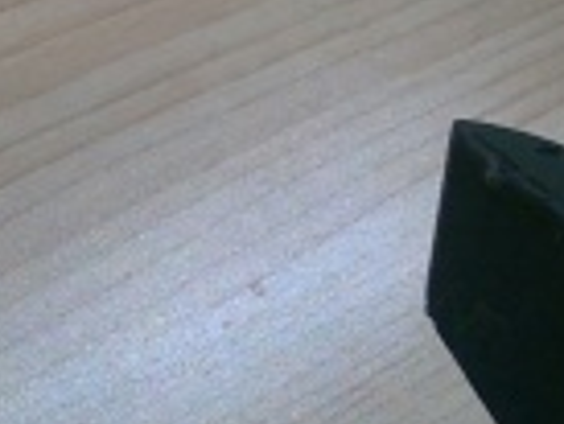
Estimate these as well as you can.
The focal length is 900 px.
Point column 104, row 290 vs point column 261, row 109: is the first one nearer the camera? Return a boolean. Answer: true
Point column 537, row 72 vs point column 55, row 351: is the first one nearer the camera? Return a boolean. Answer: false
I need to know if point column 55, row 327 is closer than 200 millimetres to the camera. Return a boolean. Answer: true
Please report the distance between the lens and point column 277, row 364. Reply in plain English. Answer: Estimated at 151 millimetres.
